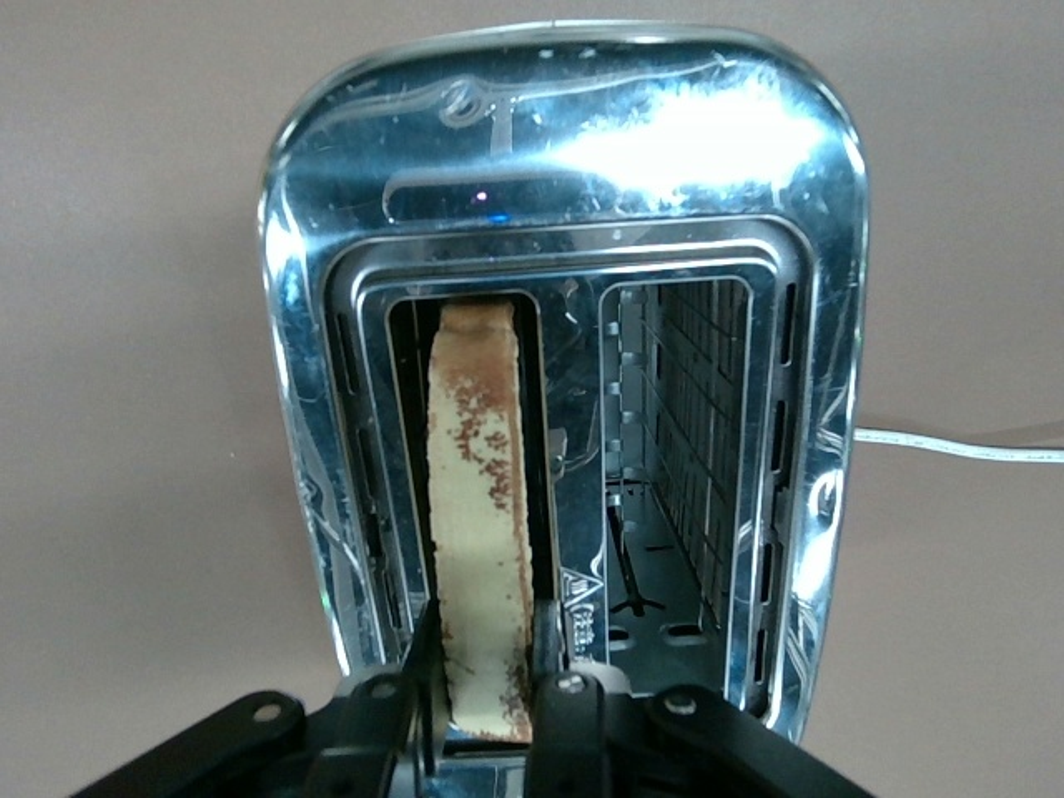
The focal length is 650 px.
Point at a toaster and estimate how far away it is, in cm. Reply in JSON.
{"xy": [649, 183], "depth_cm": 14.6}
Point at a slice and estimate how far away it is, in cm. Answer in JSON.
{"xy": [474, 383], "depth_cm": 13.3}
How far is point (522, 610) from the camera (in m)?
0.14
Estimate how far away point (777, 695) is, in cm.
20.3
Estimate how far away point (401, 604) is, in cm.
19.1
